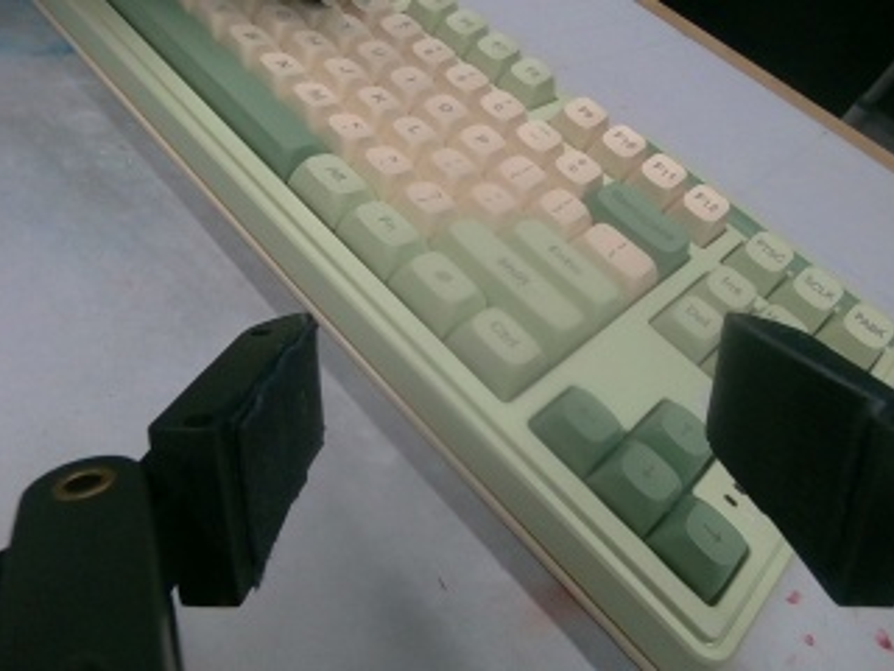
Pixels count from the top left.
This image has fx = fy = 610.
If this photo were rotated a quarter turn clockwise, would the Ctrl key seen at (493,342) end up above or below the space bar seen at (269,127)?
Below
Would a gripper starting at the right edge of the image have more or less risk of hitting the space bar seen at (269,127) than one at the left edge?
Less
